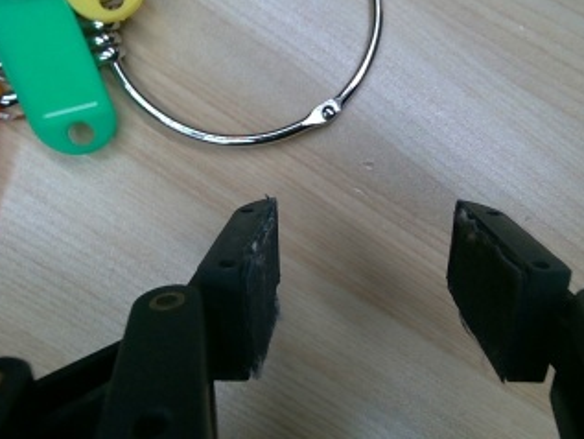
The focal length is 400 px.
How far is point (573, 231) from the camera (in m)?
0.140
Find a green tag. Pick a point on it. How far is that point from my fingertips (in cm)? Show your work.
Where the fingertips would meet: pixel (364, 240), depth: about 11.2 cm
Green tag: pixel (30, 26), depth: about 10.8 cm
Ahead = object depth - fingertip depth = 10.8 - 11.2 = -0.4 cm
Right of the fingertips: about -9.1 cm
Down from the fingertips: about -5.8 cm
Straight-line distance = sqrt(ahead^2 + right^2 + down^2) = sqrt((-0.4)^2 + (-9.1)^2 + (-5.8)^2) = 10.8 cm
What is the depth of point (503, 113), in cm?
13.7
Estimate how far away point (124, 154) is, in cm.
12.3
